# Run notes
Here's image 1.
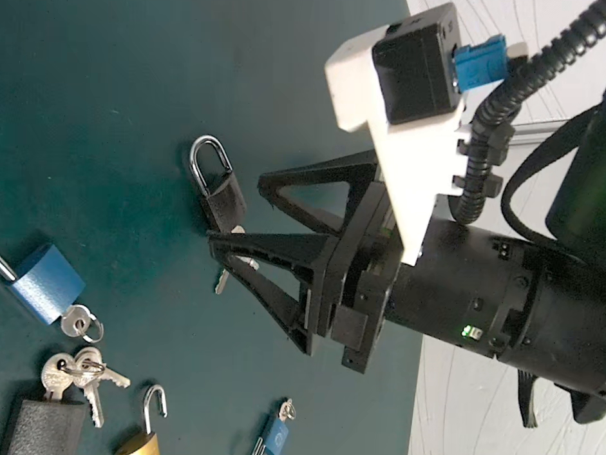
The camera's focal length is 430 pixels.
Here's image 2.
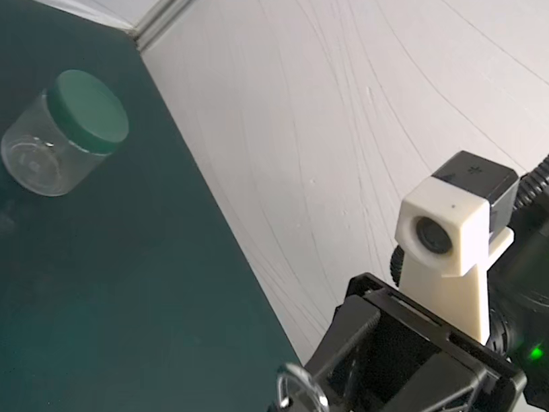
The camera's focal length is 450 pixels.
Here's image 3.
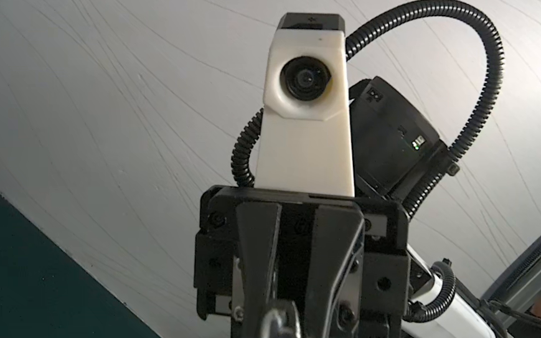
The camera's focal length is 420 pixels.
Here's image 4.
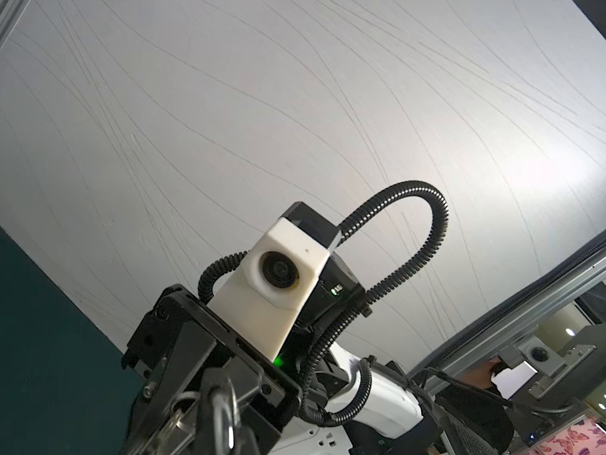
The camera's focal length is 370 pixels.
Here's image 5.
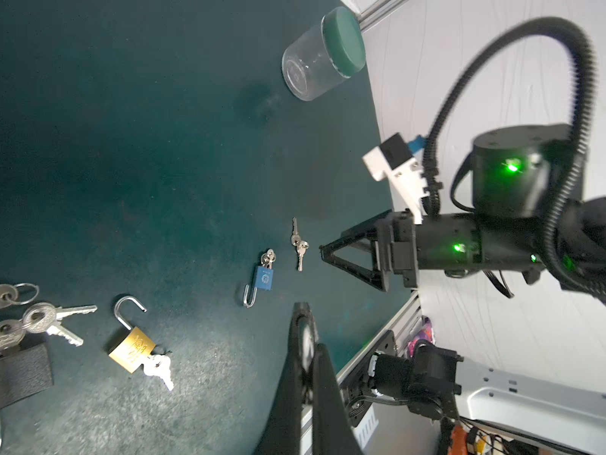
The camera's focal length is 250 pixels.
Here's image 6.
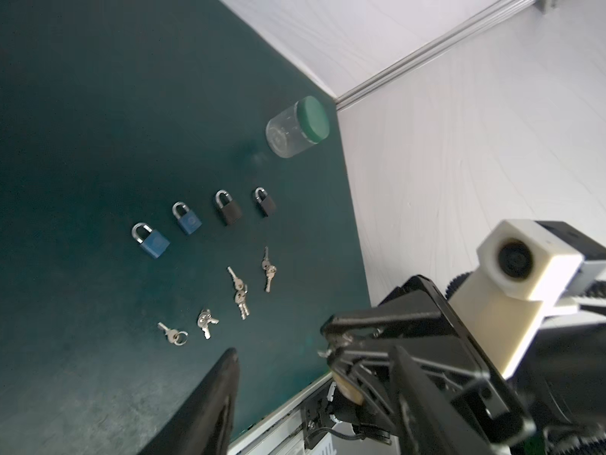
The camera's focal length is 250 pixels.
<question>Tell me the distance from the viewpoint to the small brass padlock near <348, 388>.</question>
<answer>Judging by eye, the small brass padlock near <348, 388> is 14.2 cm from the camera.</answer>
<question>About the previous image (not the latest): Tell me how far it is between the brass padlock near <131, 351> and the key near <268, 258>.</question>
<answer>Going straight from the brass padlock near <131, 351> to the key near <268, 258> covers 16.4 cm.</answer>
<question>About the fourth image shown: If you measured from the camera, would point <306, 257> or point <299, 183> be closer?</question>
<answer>The nearer to the camera, of point <306, 257> and point <299, 183>, is point <306, 257>.</answer>
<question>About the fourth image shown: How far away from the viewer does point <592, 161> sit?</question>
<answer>Point <592, 161> lies at roughly 72.0 cm from the camera.</answer>
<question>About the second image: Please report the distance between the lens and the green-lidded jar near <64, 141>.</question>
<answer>The depth of the green-lidded jar near <64, 141> is 45.1 cm.</answer>
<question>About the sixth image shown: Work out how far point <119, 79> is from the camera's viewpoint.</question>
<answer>Judging by eye, point <119, 79> is 33.2 cm from the camera.</answer>
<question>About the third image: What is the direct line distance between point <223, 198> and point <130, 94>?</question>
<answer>distance from point <223, 198> to point <130, 94> is roughly 59.2 cm</answer>
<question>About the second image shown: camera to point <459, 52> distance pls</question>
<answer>Point <459, 52> is at a depth of 68.3 cm.</answer>
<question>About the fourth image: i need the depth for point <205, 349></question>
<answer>Seen from the camera, point <205, 349> lies at a depth of 18.6 cm.</answer>
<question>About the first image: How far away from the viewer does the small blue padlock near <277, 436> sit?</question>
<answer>Looking through the camera, the small blue padlock near <277, 436> is about 34.0 cm away.</answer>
